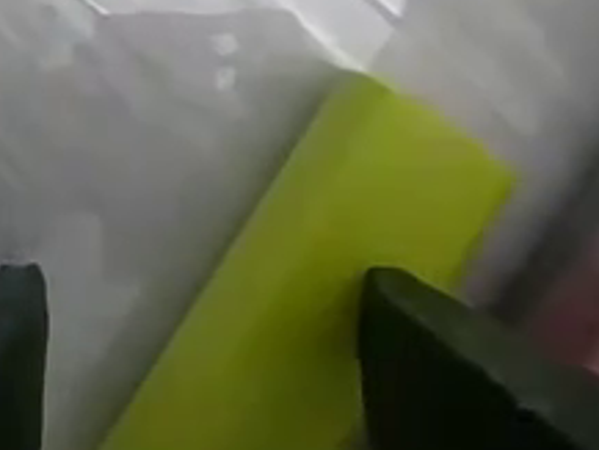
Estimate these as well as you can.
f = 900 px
Depth reading at pixel (109, 31)? Round it. Say it as you would aloud.
=> Eleven centimetres.
please estimate depth for pixel (349, 376)
Round it. Say it as you would aloud.
=> Twelve centimetres.
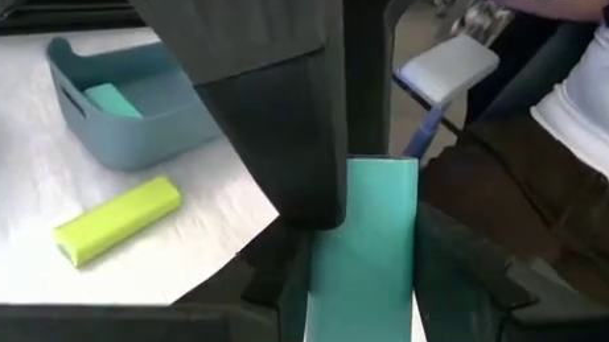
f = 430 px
Depth reading at pixel (44, 79)? Round it. Say it as you would aloud.
=> Thirty-five centimetres.
please estimate depth for pixel (500, 252)
Round it. Say it as you would aloud.
=> Eight centimetres.
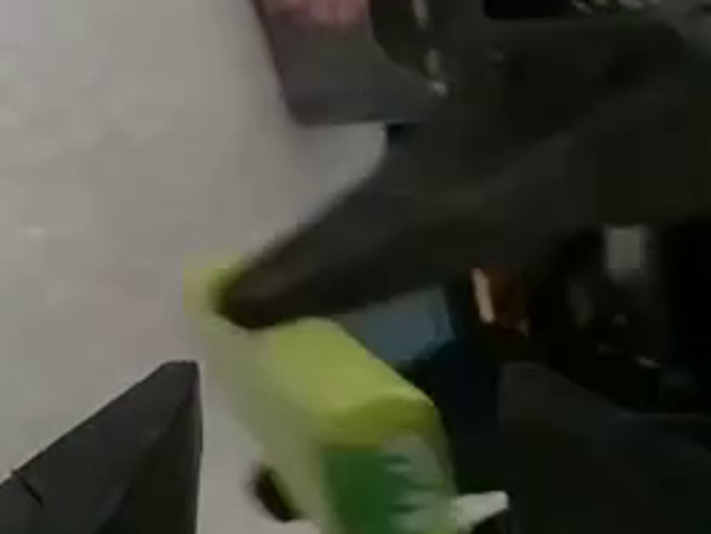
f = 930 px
Depth reading at pixel (224, 24)? Round it. Say it as you would aloud.
=> Forty-four centimetres.
please estimate depth for pixel (87, 89)
Round it. Say it as you would aloud.
=> Thirty-three centimetres.
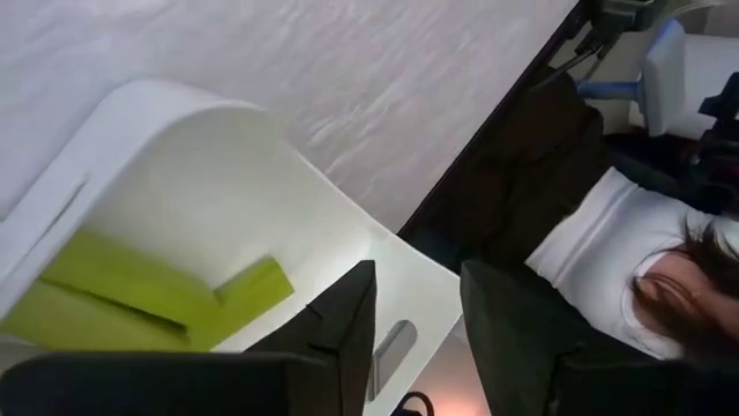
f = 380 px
Depth reading at pixel (64, 110)? Round it. Say it as you would aloud.
=> Fourteen centimetres.
please estimate depth for pixel (721, 296)
Round it. Say it as you would aloud.
=> Fifty-seven centimetres.
